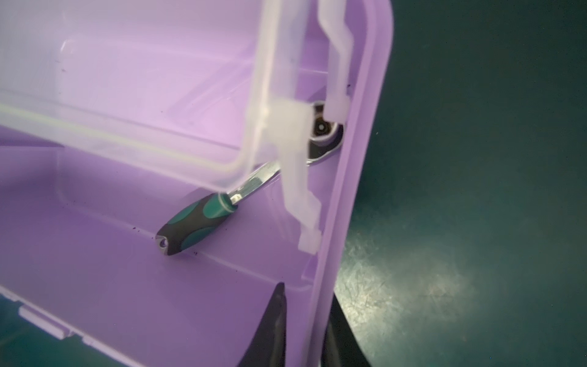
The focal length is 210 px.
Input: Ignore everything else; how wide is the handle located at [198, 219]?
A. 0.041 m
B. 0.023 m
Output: B
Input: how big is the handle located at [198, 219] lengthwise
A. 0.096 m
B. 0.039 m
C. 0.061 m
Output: C
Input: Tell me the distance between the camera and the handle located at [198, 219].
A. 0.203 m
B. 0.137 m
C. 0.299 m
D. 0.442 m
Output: B
